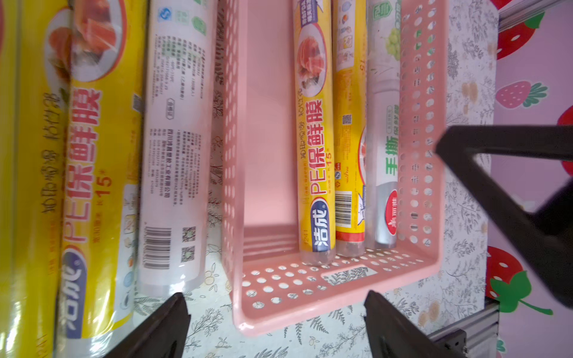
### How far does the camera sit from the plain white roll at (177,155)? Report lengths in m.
0.144 m

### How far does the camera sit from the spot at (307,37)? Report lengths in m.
0.201 m

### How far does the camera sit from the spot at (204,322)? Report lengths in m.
0.195 m

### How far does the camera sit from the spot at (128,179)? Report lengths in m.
0.142 m

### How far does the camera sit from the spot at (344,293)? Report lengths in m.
0.171 m

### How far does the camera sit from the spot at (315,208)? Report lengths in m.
0.210 m

